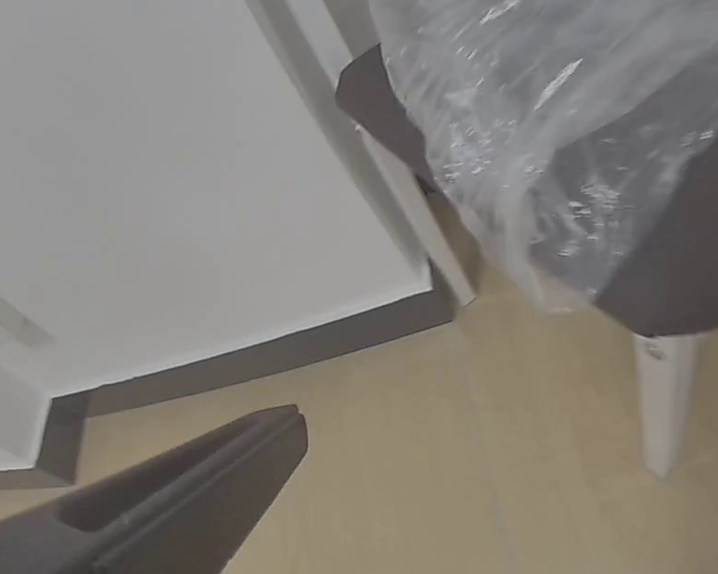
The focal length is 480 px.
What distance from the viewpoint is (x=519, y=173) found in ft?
0.568

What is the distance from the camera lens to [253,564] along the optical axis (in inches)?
27.04

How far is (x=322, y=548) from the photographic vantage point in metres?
0.653

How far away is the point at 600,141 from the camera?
171 mm

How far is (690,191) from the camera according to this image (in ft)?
0.601

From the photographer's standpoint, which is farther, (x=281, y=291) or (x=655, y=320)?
(x=281, y=291)

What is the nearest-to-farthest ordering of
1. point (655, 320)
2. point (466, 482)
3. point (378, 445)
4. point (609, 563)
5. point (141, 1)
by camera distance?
point (655, 320) → point (141, 1) → point (609, 563) → point (466, 482) → point (378, 445)

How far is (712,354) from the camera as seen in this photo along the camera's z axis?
507 millimetres

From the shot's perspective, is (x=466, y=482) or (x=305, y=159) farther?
(x=466, y=482)

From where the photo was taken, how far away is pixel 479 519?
1.873ft

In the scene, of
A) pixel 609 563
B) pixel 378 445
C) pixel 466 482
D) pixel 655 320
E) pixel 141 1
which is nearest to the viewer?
pixel 655 320

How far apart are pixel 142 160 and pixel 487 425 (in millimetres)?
519

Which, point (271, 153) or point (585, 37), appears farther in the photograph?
point (271, 153)

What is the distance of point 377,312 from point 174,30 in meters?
0.449

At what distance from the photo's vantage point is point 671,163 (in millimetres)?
178

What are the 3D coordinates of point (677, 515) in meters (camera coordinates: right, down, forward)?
(0.331, 0.280, 0.449)

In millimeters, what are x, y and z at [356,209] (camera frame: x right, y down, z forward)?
(-4, -87, 549)

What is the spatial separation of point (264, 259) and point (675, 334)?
517 millimetres

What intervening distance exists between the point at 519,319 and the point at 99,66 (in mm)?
603

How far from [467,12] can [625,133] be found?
0.347 feet

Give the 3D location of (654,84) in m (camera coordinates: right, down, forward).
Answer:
(0.129, -0.089, 0.172)

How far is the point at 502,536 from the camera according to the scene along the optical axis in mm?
545

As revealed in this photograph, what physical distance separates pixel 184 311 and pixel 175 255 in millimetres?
123
